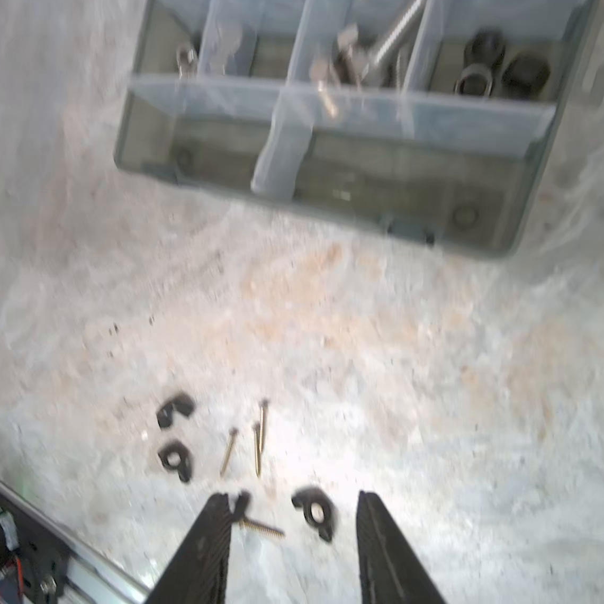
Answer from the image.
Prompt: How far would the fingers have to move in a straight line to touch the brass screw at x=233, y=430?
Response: From the end effector fingertips to the brass screw at x=233, y=430 it is 8.6 in.

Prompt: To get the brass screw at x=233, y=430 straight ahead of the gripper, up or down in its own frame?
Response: To aim directly at the brass screw at x=233, y=430, the end effector must shift, in its own frame, down.

